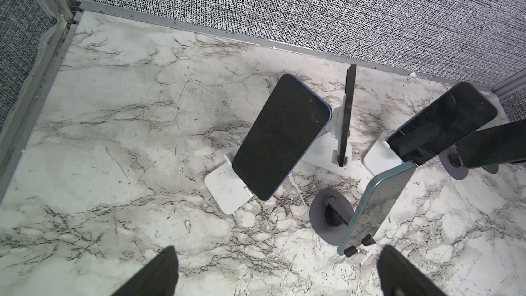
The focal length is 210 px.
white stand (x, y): (x=228, y=187)
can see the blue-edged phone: Yes
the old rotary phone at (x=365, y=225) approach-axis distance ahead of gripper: Old rotary phone not found
